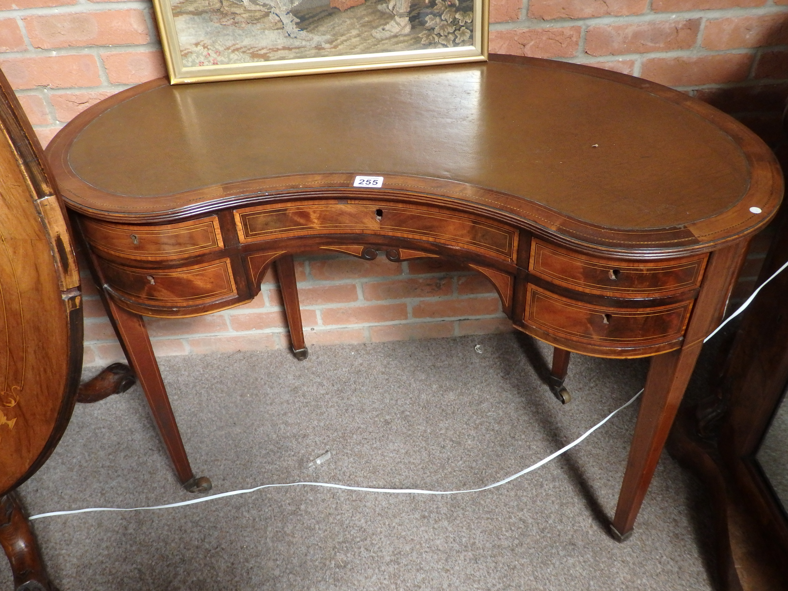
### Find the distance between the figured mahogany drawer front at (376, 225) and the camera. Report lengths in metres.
roughly 1.590 m

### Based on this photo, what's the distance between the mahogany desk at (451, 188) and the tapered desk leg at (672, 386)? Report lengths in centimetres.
roughly 50.9 cm

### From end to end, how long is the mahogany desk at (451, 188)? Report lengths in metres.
roughly 1.198 m

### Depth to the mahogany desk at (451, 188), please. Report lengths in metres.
roughly 1.499 m

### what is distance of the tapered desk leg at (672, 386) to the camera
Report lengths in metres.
roughly 1.578 m

